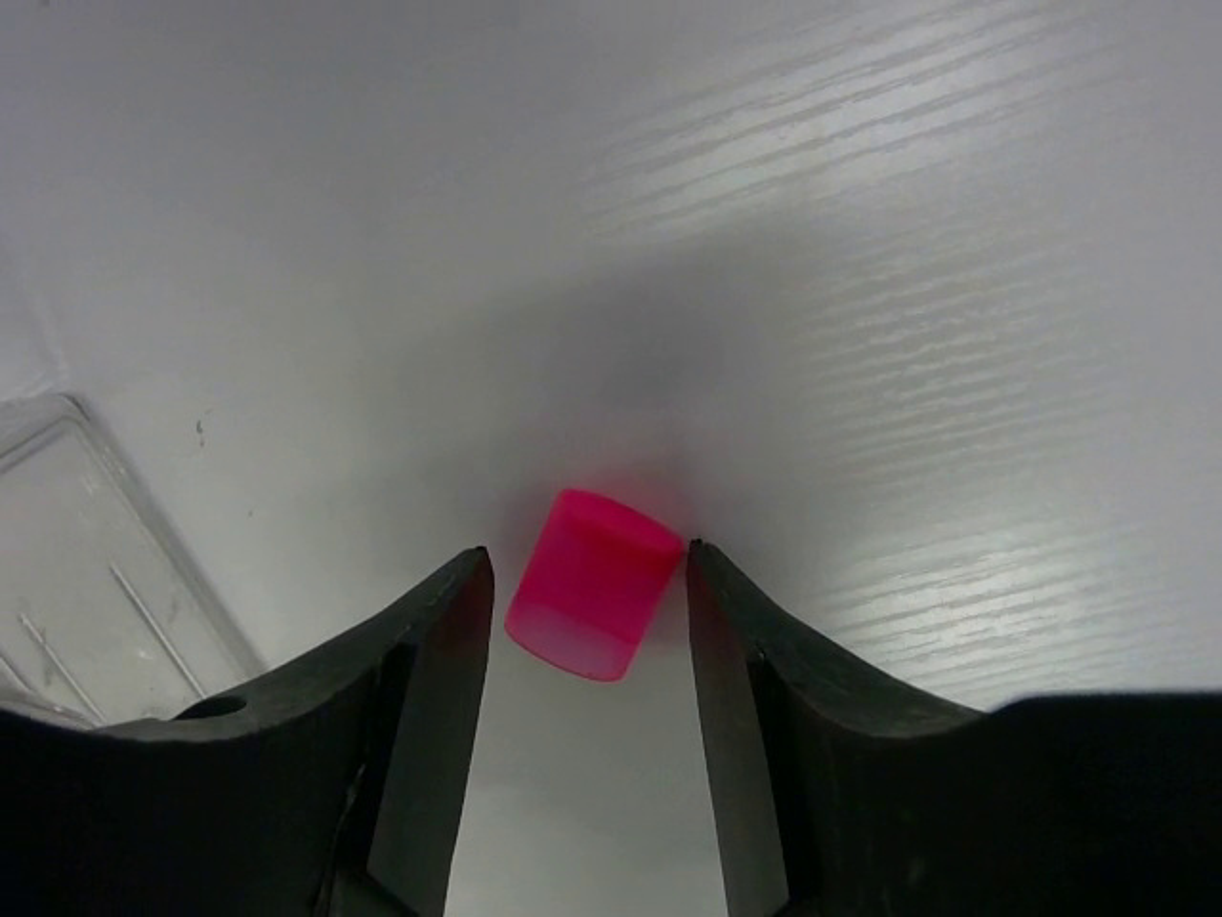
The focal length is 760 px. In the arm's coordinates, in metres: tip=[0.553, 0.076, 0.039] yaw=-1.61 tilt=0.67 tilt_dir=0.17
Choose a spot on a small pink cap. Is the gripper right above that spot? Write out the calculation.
Small pink cap: at (592, 581)
Going straight down, the gripper lands at: (588, 561)
Gap right in the picture ≈ 0.002 m
Gap up in the picture ≈ -0.003 m
Picture right, in the arm's axes = (cos(yaw), sin(yaw)) = (cos(-1.61), sin(-1.61)) = (-0.039, -0.999)
Picture up, in the arm's axes = (-sin(yaw), cos(yaw)) = (0.999, -0.039)
Move = gap right · picture right + gap up · picture up = 0.002 · (-0.039, -0.999) + (-0.003) · (0.999, -0.039) = (-0.003, -0.002) m
Goal = tip + move = (0.553, 0.076) + (-0.003, -0.002) = (0.550, 0.074) m
Distance to move = √((-0.003)² + (-0.002)²) = 0.004 m
Lined up (within 0.02 m)? 0.004 < 0.02, so yes
